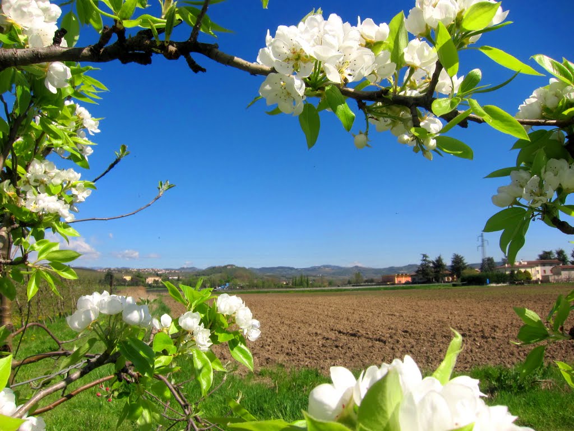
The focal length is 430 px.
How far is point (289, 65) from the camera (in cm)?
32.5
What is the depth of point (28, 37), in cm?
43.5
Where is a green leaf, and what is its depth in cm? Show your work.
Position in the image: (507, 61)
Opposite edges: (478, 47), (543, 75)
Size in pixels = sqrt((543 - 478)^2 + (75 - 47)^2) = 71 px
Real size: about 5.3 cm
Depth = focal length * real size / size in pixels = 430 * 5.3 / 71 = 32.1 cm
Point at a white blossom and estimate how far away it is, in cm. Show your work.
Position in the image: (284, 92)
Opposite edges: (263, 81), (302, 104)
Size in pixels = sqrt((302 - 263)^2 + (104 - 81)^2) = 45 px
Real size: about 3.6 cm
Depth = focal length * real size / size in pixels = 430 * 3.6 / 45 = 34.4 cm
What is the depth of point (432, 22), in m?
0.343
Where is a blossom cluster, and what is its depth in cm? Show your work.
Position in the image: (109, 308)
Opposite edges: (66, 317), (148, 310)
Size in pixels = sqrt((148 - 66)^2 + (317 - 310)^2) = 82 px
Real size: about 8.3 cm
Depth = focal length * real size / size in pixels = 430 * 8.3 / 82 = 43.5 cm
